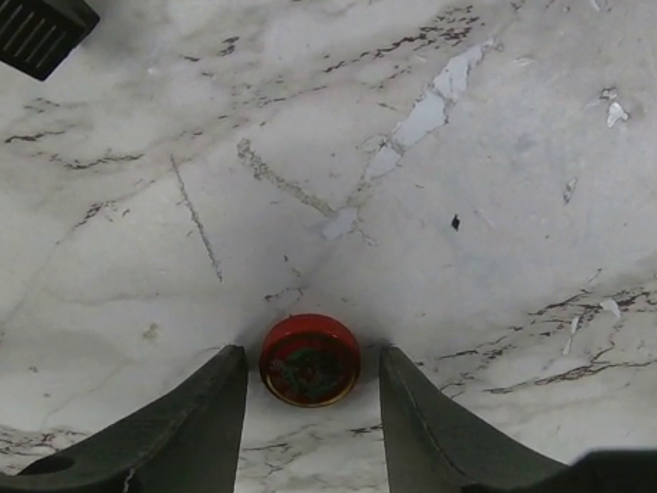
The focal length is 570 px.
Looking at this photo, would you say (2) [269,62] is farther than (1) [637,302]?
No

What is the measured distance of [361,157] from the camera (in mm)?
125

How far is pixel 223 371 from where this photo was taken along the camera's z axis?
12.2 cm

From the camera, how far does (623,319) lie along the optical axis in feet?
0.47

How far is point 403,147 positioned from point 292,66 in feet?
0.09

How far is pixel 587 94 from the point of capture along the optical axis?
0.388 feet

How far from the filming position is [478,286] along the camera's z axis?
0.456 feet

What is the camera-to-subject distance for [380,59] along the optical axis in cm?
11.6

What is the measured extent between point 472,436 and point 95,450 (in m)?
0.06

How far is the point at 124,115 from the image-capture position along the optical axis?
0.12m

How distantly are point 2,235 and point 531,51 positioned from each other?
126mm

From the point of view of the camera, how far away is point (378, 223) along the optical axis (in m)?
0.13

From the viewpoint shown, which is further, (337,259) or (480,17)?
(337,259)

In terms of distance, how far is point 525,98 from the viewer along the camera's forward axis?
0.12 metres

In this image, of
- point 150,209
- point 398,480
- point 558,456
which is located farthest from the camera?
point 558,456

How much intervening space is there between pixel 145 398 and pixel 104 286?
1.46 inches

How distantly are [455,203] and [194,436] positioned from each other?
0.247 ft

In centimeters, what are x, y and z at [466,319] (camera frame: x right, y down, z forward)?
(3.6, 1.9, 14.3)

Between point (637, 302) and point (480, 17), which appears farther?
point (637, 302)

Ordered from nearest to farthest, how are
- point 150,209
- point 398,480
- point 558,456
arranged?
point 398,480 < point 150,209 < point 558,456

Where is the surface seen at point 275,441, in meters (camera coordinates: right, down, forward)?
(-0.016, 0.058, 0.164)

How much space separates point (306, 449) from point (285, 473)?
13 millimetres

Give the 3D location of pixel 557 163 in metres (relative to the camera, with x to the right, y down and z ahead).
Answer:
(0.051, -0.018, 0.125)
